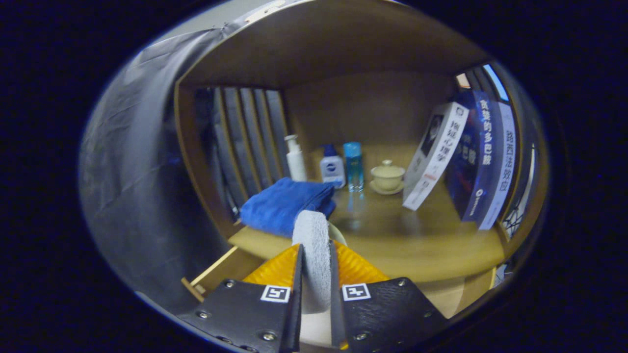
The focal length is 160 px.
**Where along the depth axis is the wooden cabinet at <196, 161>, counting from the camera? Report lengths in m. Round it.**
0.23 meters

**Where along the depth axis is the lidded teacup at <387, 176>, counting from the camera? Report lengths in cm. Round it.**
33 centimeters

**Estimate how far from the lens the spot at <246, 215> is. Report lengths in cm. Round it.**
30 centimeters

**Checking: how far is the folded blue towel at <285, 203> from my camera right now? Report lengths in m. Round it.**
0.28 meters

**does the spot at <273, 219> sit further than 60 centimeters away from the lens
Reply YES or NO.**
NO

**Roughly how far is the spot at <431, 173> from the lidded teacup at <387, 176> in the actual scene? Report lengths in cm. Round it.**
11 centimeters

